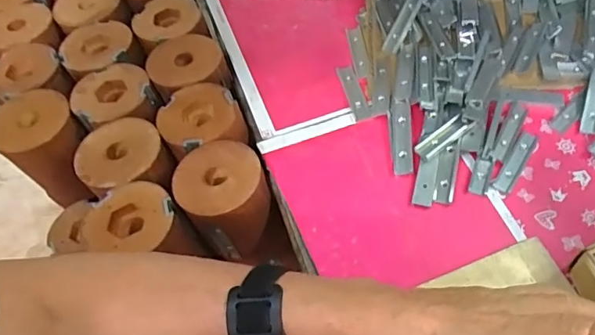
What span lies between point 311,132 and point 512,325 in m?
0.29

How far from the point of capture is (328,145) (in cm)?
49.7

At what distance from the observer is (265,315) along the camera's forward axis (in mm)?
312

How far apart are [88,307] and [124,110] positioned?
0.796ft

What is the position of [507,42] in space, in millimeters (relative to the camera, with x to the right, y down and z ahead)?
(235, -139, 520)

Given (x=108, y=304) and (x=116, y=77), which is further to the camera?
(x=116, y=77)

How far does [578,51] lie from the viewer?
0.50m

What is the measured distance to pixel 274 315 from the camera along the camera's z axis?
0.32 meters

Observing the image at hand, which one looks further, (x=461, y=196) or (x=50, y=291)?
(x=461, y=196)

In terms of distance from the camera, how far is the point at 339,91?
535mm

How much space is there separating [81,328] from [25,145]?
0.25m

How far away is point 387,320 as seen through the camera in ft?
0.97

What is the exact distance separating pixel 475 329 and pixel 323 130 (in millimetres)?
277

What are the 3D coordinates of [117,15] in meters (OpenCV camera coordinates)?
(-0.207, -0.179, 0.614)

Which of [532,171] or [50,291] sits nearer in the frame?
[50,291]

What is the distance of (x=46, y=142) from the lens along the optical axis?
0.52m

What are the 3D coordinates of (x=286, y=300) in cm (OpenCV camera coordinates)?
(-0.5, 8.4, 31.6)

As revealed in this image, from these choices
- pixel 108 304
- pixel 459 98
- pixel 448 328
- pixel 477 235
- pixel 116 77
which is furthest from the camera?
pixel 116 77

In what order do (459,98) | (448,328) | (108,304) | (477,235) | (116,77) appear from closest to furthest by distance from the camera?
(448,328) → (108,304) → (477,235) → (459,98) → (116,77)

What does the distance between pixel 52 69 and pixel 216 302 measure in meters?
0.38

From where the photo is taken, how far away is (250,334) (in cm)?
31.6

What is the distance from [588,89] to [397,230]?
259 millimetres

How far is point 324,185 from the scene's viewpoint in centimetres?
47.2
